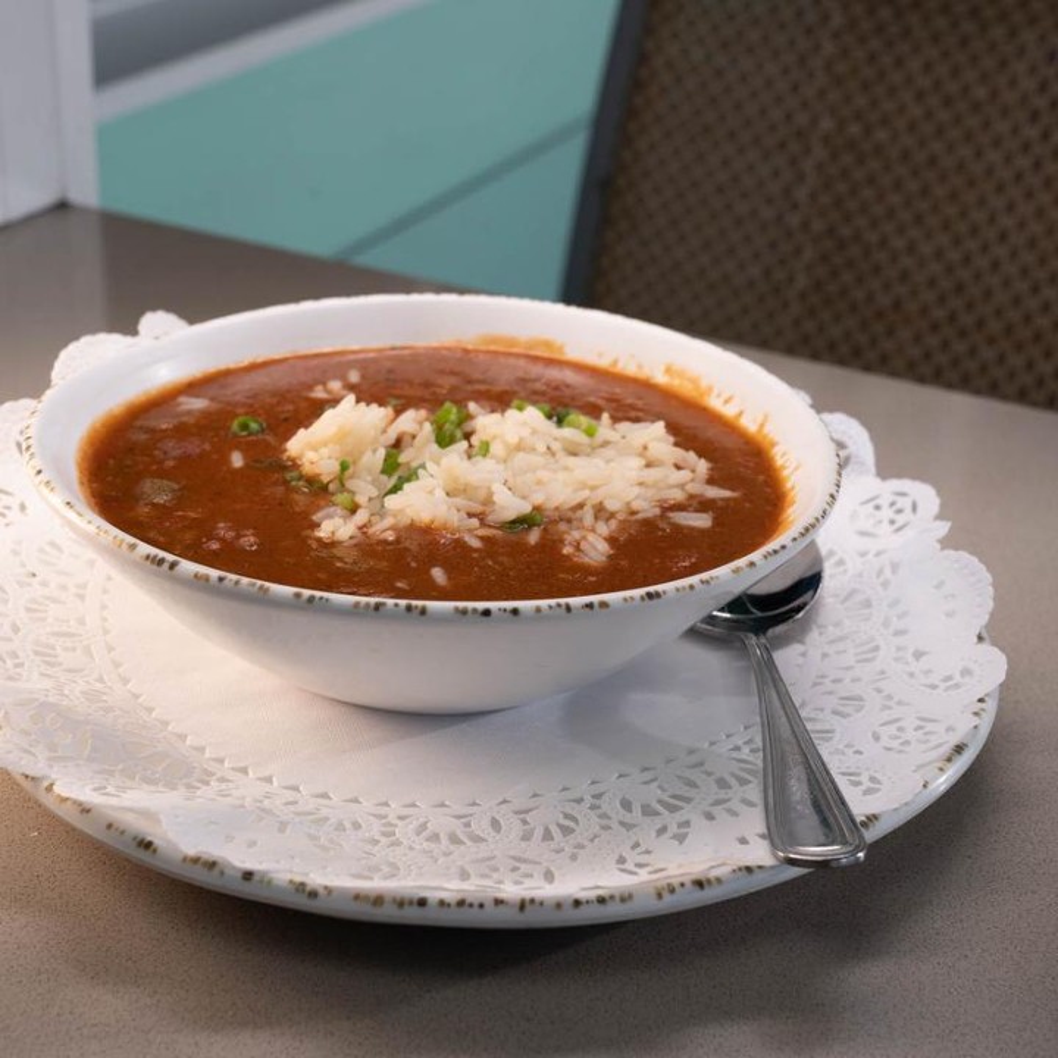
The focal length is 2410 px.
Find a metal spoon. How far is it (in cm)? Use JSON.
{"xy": [782, 728], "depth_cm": 61.0}
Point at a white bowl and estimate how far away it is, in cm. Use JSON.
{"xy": [429, 629], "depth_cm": 56.2}
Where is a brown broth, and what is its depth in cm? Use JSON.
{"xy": [403, 565], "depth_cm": 61.6}
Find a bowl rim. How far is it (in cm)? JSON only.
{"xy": [373, 604], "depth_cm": 55.5}
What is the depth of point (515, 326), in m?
0.775
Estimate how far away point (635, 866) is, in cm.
56.4
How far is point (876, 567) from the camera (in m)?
0.712
